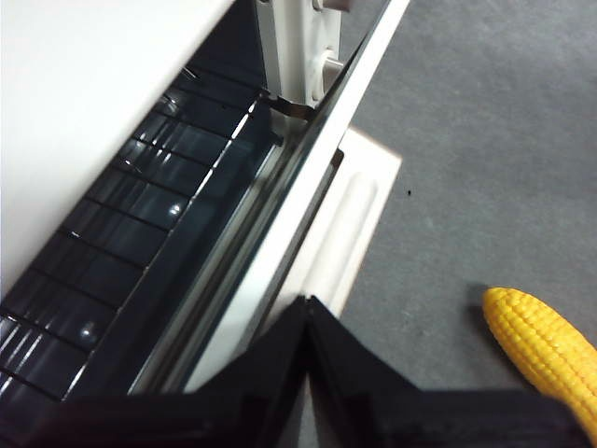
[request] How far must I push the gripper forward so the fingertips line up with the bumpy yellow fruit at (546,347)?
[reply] 11.5 centimetres
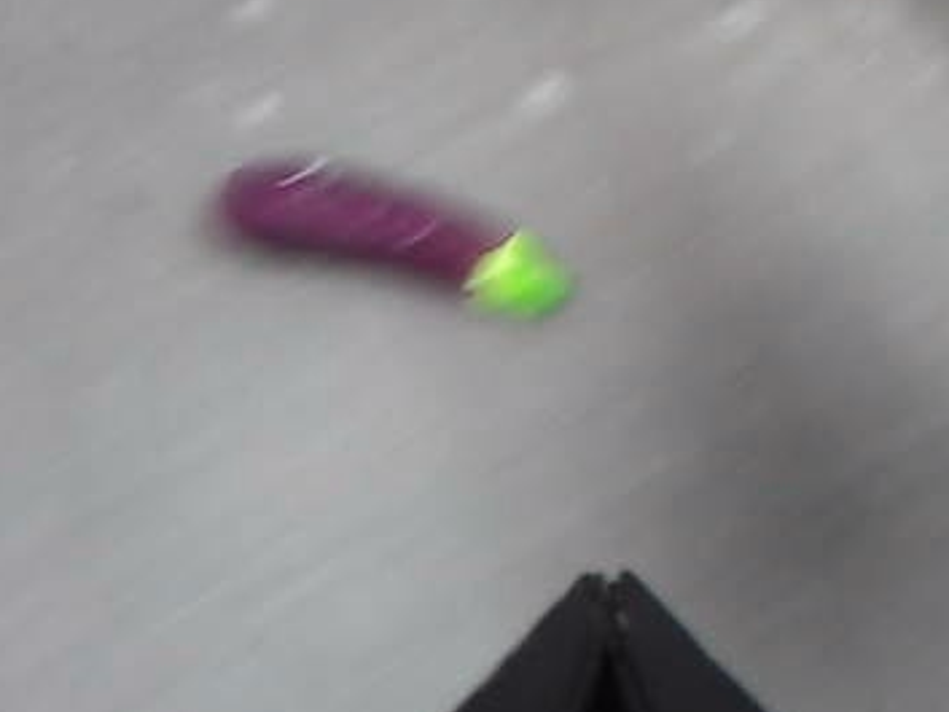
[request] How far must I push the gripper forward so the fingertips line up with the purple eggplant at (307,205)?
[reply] 40.4 centimetres
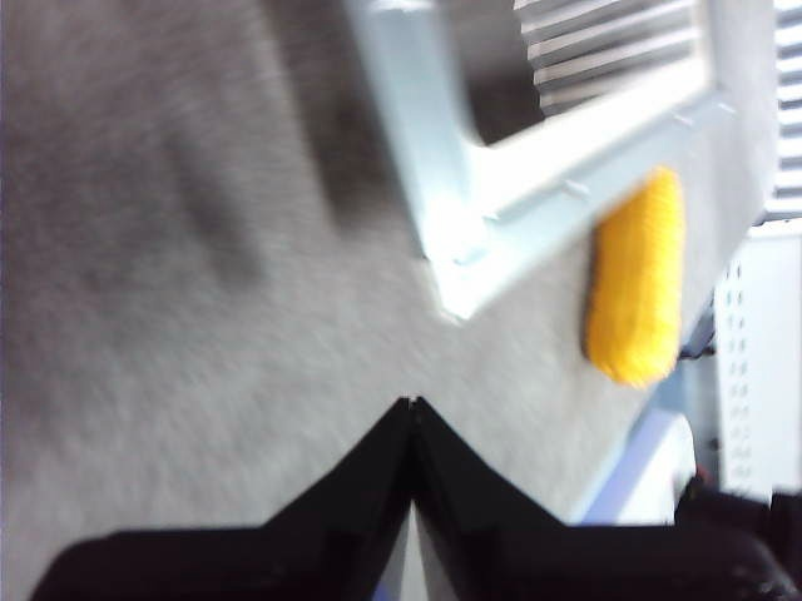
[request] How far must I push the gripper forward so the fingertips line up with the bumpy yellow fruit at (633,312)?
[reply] 18.4 centimetres
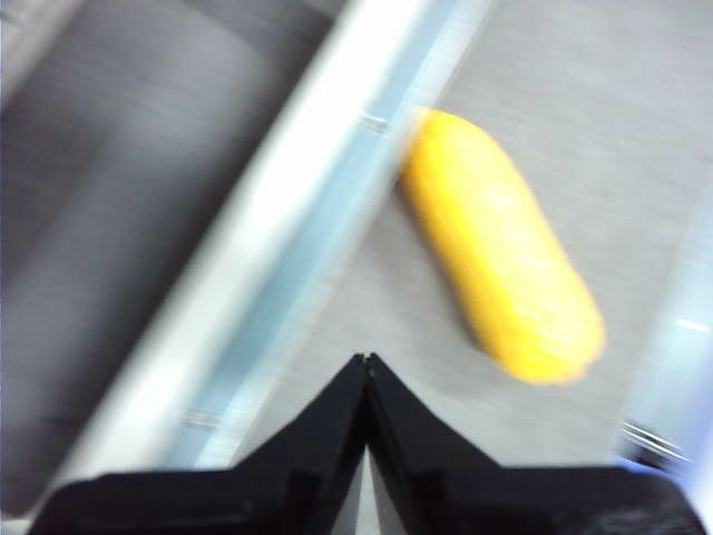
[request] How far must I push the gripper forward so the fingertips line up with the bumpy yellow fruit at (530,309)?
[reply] 9.4 centimetres
